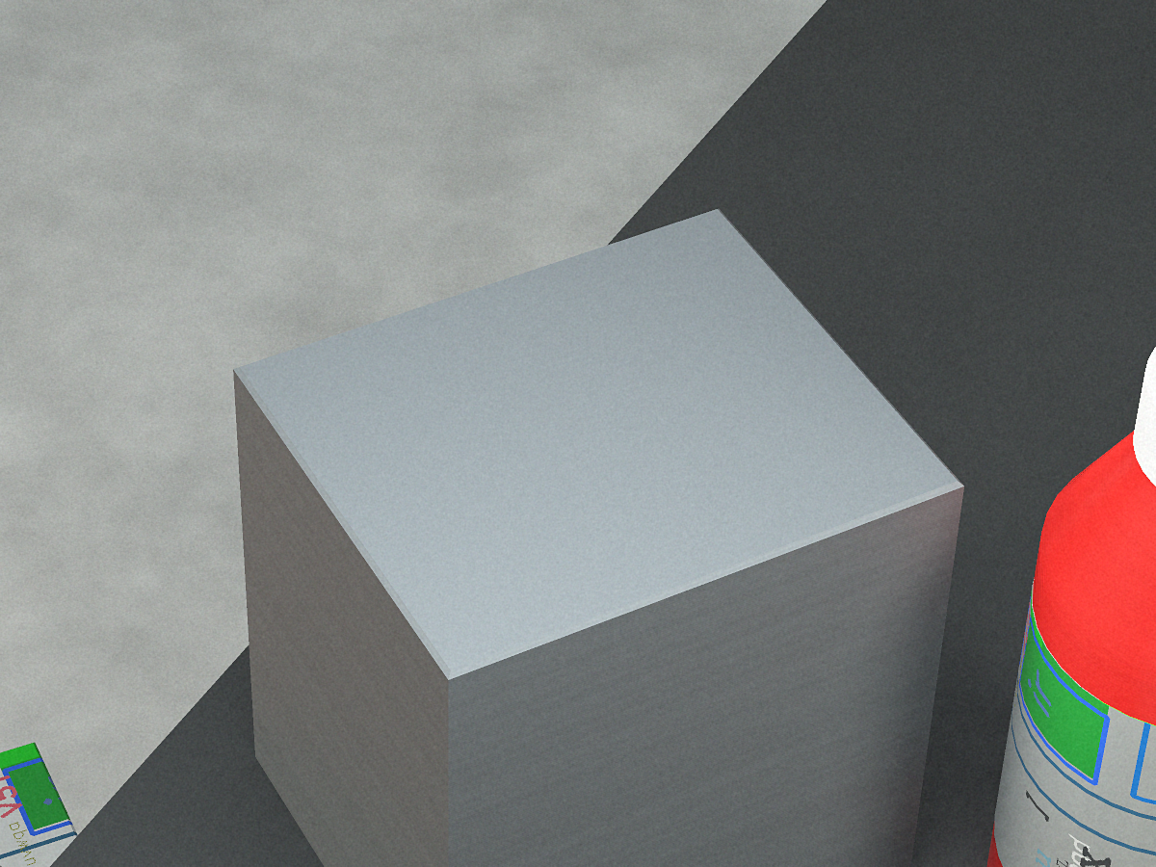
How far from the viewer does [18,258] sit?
1455mm

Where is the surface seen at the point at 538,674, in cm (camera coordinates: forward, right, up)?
(50.6, -0.6, -3.5)

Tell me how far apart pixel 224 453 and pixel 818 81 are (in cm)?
65.3

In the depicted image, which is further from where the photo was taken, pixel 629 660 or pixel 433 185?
pixel 433 185

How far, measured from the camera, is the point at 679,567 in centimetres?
51.3

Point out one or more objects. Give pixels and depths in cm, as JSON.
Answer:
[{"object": "box", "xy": [594, 575], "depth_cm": 51.1}]

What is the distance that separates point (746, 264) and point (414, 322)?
2.19 inches

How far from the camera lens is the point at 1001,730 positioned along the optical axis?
0.616 meters

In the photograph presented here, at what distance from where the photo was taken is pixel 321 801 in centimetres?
57.7

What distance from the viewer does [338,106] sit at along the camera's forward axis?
1537 millimetres

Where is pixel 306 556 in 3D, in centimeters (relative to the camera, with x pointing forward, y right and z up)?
(54.0, -4.2, -1.9)

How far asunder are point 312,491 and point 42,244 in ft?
3.144

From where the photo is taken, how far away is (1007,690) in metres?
0.623

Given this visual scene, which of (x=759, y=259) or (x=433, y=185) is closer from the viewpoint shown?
(x=759, y=259)

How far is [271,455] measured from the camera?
54.0 cm

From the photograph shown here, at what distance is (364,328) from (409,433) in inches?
1.00

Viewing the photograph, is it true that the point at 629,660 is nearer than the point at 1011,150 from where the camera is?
Yes

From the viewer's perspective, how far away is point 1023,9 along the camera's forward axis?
0.775 metres
